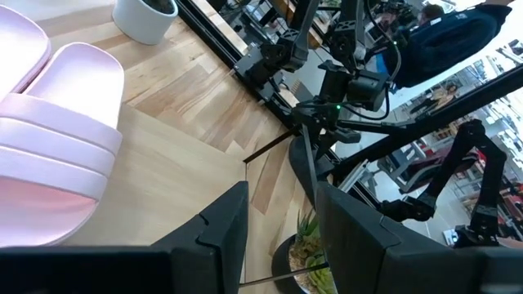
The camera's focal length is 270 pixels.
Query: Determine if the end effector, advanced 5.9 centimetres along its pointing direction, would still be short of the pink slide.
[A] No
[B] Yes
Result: B
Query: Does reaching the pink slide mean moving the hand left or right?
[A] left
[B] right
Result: A
